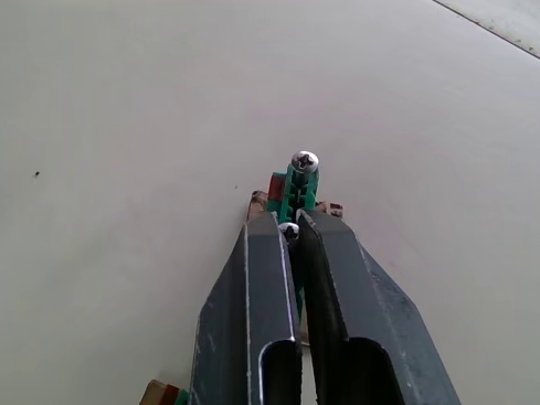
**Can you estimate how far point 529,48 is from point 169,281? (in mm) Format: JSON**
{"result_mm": 139}

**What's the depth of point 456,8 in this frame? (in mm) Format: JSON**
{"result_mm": 159}

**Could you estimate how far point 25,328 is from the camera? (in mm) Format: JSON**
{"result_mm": 100}

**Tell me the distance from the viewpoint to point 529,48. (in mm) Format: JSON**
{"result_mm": 147}

